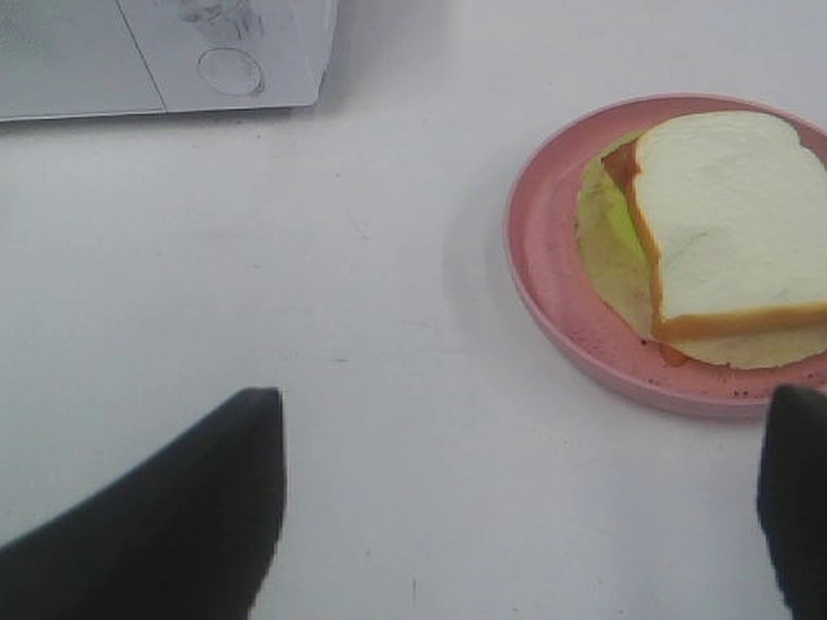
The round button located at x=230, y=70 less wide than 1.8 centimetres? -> no
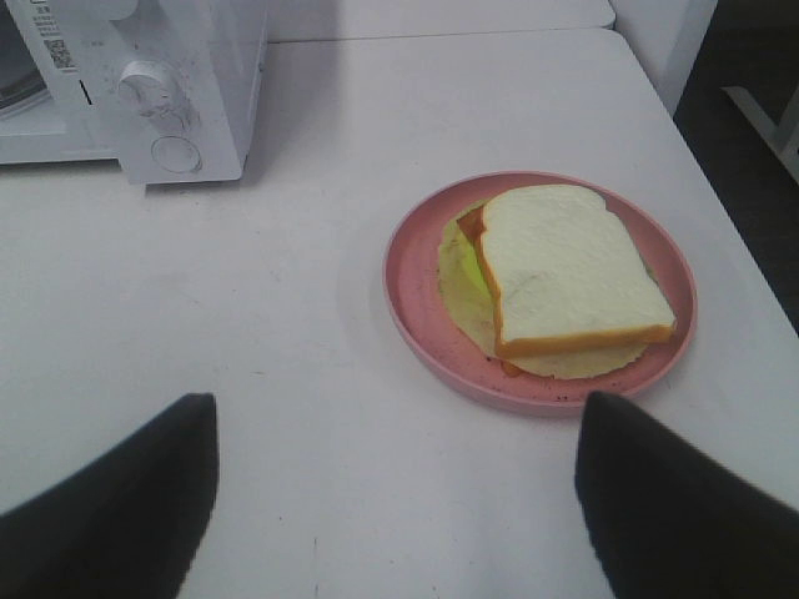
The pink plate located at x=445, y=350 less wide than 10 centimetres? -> no
